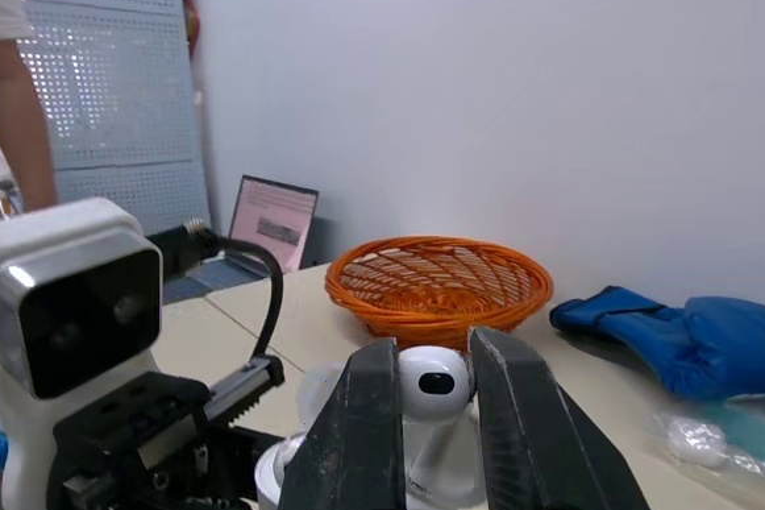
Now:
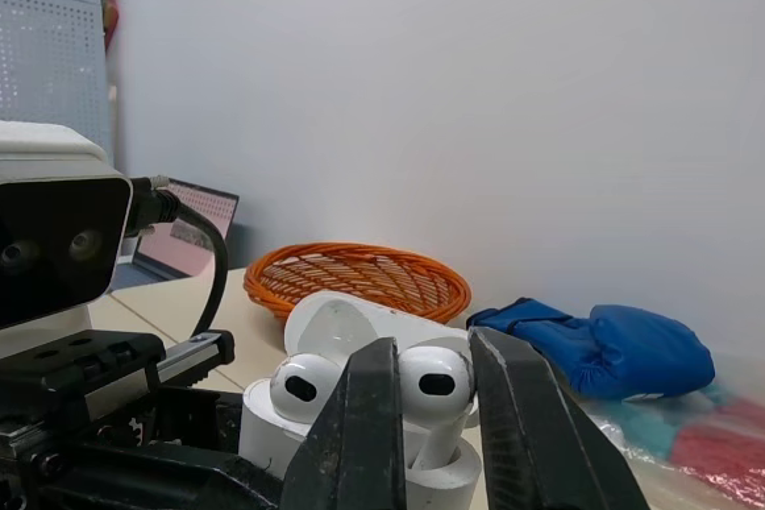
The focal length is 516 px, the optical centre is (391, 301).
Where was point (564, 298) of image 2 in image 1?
[655, 286]
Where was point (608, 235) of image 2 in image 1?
[705, 217]
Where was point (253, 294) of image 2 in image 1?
[334, 296]
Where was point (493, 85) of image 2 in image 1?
[571, 62]
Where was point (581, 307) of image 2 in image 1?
[675, 295]
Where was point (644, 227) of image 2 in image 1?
[747, 207]
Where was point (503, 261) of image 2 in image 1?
[588, 248]
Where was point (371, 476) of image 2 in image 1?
on the gripper
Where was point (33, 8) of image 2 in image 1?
[126, 27]
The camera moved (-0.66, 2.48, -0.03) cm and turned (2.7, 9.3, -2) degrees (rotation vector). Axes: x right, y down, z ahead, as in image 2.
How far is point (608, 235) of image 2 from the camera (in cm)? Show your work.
In image 1: (705, 217)
Lens distortion: small
Without the rotation = (705, 217) rotated by (-2.7, -9.3, 2) degrees = (600, 256)
Disparity in y = 256 - 235 = 21 px
Pixels from centre = 256 - 301 = -45 px
Depth = (focal length · move down - pixels from centre · move ahead) / disparity = (516 · 2.48 - (-45) · (-0.03)) / 21 = (1279.68 - 1.35) / 21 = 1278.33 / 21 = 60.9 cm
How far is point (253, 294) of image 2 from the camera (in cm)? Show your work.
In image 1: (334, 296)
Lens distortion: small
Without the rotation = (334, 296) rotated by (-2.7, -9.3, 2) degrees = (247, 317)
Disparity in y = 317 - 294 = 23 px
Pixels from centre = 317 - 301 = 16 px
Depth = (focal length · move down - pixels from centre · move ahead) / disparity = (516 · 2.48 - 16 · (-0.03)) / 23 = (1279.68 - (-0.48)) / 23 = 1280.16 / 23 = 55.7 cm
